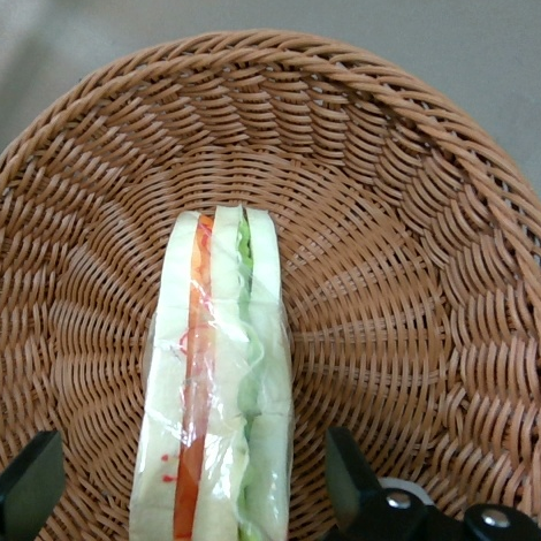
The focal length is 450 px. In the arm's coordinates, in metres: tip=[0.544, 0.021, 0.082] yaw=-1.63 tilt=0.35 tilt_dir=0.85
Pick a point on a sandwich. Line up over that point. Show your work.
Sandwich: at (212, 474)
Where the gripper would land: (191, 414)
Offset right in the image ≈ 0.016 m
Offset up in the image ≈ -0.010 m
Image right, in the arm's axes = (cos(yaw), sin(yaw)) = (cos(-1.63), sin(-1.63)) = (-0.059, -0.998)
Image up, in the arm's axes = (-sin(yaw), cos(yaw)) = (0.998, -0.059)
Move = offset right × image right + offset up × image up = 0.016 × (-0.059, -0.998) + (-0.010) × (0.998, -0.059) = (-0.011, -0.015) m
Goal = tip + move = (0.544, 0.021) + (-0.011, -0.015) = (0.533, 0.006) m
Distance to move = √((-0.011)² + (-0.015)²) = 0.019 m
Lined up before moving (within 0.02 m)? 0.019 < 0.02, so yes
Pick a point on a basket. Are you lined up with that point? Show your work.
Basket: at (436, 317)
Where the gripper would land: (191, 414)
Offset right in the image ≈ 0.096 m
Offset up in the image ≈ 0.031 m
Image right, in the arm's axes = (cos(yaw), sin(yaw)) = (cos(-1.63), sin(-1.63)) = (-0.059, -0.998)
Image up, in the arm's axes = (-sin(yaw), cos(yaw)) = (0.998, -0.059)
Move = offset right × image right + offset up × image up = 0.096 × (-0.059, -0.998) + 0.031 × (0.998, -0.059) = (0.025, -0.098) m
Goal = tip + move = (0.544, 0.021) + (0.025, -0.098) = (0.569, -0.077) m
Distance to move = √(0.025² + (-0.098)²) = 0.101 m
Lined up (within 0.02 m)? 0.101 ≥ 0.02, so no
